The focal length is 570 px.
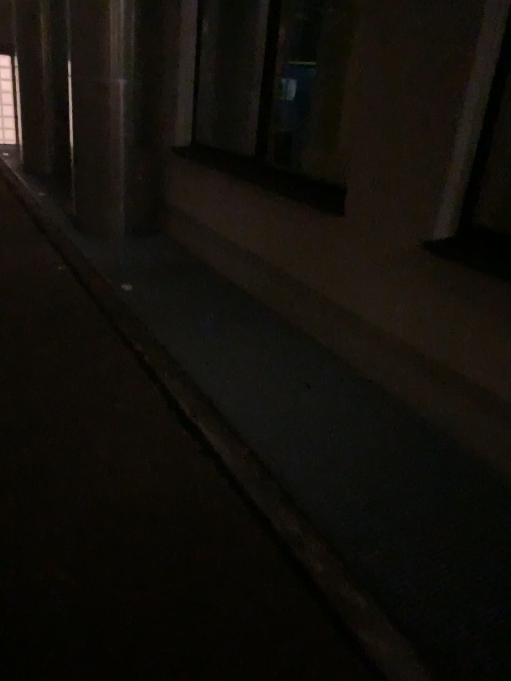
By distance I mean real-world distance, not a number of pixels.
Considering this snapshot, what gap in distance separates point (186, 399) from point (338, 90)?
8.26 ft

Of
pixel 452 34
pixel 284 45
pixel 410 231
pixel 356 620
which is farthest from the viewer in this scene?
pixel 284 45

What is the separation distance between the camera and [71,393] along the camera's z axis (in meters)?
2.74

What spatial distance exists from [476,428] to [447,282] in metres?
0.67

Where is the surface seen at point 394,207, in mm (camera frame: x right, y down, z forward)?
(699, -629, 2855)

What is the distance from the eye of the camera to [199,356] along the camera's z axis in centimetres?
316

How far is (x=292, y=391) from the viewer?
2.90 meters

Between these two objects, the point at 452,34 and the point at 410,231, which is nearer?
the point at 452,34

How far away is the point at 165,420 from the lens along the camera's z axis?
2582 millimetres

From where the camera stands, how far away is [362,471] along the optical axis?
234cm

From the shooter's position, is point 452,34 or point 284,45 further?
point 284,45

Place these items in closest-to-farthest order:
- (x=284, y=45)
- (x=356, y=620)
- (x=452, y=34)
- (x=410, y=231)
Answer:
(x=356, y=620)
(x=452, y=34)
(x=410, y=231)
(x=284, y=45)

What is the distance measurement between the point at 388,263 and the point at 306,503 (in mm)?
1371

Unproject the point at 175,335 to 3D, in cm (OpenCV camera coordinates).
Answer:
(-47, 1, 340)

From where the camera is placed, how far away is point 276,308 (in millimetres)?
3928

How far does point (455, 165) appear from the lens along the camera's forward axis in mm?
2494

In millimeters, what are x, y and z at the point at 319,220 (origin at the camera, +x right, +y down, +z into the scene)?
(389, -674, 3420)

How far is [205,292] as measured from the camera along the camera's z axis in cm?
413

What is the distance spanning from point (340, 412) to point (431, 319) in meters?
0.62

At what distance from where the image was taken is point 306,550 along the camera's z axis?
1901 millimetres

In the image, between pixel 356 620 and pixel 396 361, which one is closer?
pixel 356 620

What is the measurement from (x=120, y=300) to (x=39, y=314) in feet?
1.69

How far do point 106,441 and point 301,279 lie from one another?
1739mm
